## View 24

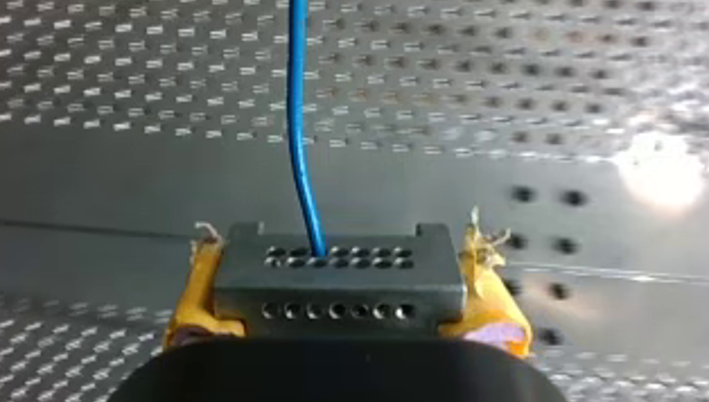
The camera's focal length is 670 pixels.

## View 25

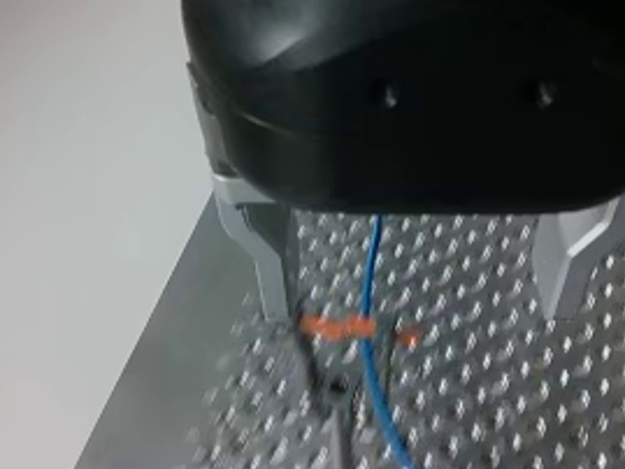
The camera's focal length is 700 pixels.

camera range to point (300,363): 36.9 cm
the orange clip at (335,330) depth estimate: 37.7 cm
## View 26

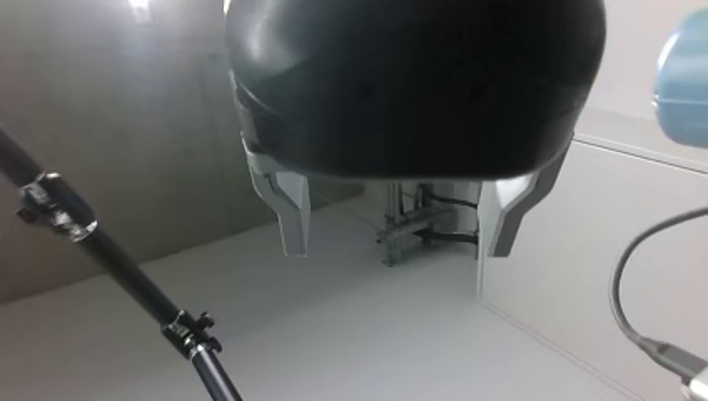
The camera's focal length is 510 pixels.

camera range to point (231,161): 233.7 cm
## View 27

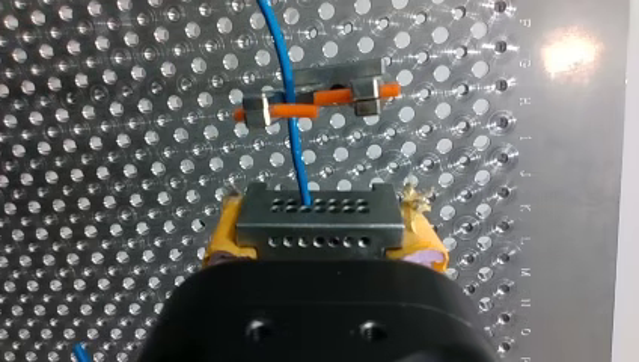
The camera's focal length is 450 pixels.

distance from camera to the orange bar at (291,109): 10.4 cm
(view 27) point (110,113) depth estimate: 29.3 cm
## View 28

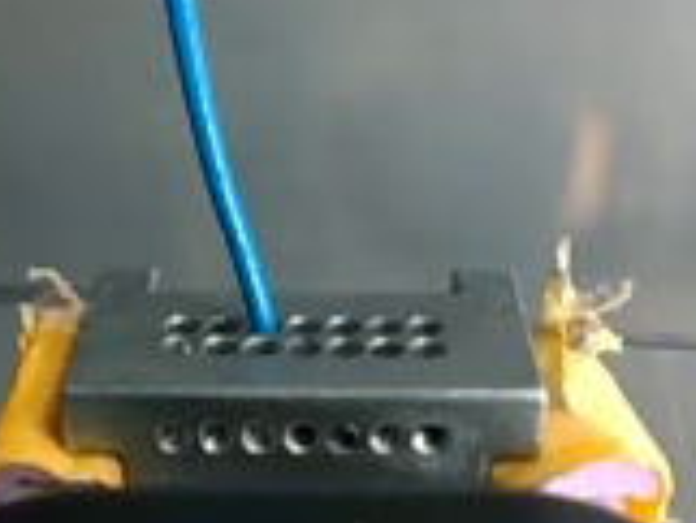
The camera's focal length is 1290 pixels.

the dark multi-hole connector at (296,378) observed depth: 11.5 cm
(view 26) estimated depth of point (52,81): 182.8 cm
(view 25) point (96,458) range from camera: 34.5 cm
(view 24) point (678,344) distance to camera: 43.5 cm
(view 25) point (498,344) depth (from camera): 36.8 cm
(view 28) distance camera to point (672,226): 23.2 cm
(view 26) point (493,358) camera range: 163.2 cm
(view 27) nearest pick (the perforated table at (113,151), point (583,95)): point (583,95)
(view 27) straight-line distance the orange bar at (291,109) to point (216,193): 20.1 cm
